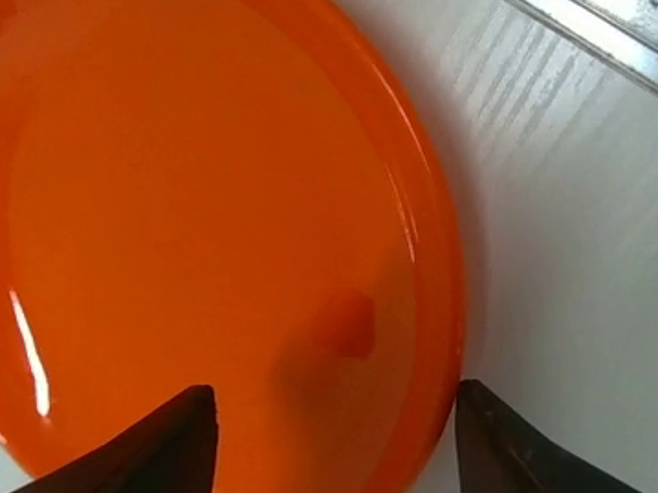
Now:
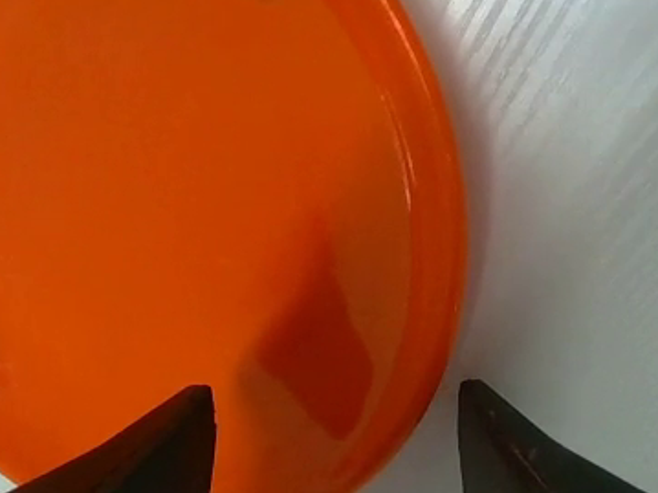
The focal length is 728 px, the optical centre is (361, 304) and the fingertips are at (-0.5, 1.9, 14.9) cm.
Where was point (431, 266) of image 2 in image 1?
[430, 314]
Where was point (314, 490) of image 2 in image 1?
out of view
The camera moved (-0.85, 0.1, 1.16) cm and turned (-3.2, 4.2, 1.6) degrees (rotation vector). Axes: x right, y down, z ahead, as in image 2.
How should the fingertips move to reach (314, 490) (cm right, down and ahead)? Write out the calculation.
In image 1: out of view, so can't triangulate
Depth ≈ 16.0 cm
Right of the camera = (x - centre x) · depth / focal length = (314 - 361) · 16.0 / 728 = -1.0 cm
Down from the camera = (y - centre y) · depth / focal length = (490 - 304) · 16.0 / 728 = 4.1 cm
Offset = (right, down, depth) - fingertips = (-1.0, 4.1, 16.0) - (-0.5, 1.9, 14.9) = (-0.5, 2.2, 1.1) cm
Between the fingers? no
